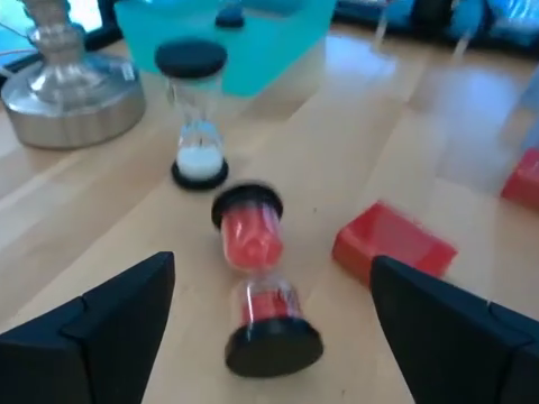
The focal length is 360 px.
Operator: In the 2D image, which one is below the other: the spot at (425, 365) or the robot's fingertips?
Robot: the spot at (425, 365)
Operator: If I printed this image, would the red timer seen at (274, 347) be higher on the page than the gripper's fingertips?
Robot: no
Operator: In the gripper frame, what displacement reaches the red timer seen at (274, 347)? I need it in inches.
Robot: right by 0.3 / down by 2.4 / forward by 1.4
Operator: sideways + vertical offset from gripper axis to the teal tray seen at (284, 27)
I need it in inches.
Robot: right by 1.5 / up by 4.0
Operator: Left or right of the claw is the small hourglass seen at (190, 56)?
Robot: left
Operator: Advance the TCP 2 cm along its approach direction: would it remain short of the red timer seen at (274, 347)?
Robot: yes
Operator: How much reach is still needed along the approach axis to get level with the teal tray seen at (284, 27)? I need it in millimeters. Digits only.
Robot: 327
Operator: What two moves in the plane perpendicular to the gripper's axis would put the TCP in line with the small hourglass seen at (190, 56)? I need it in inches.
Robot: left by 1.6 / up by 2.6
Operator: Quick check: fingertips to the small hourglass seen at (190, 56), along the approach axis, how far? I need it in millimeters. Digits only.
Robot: 145
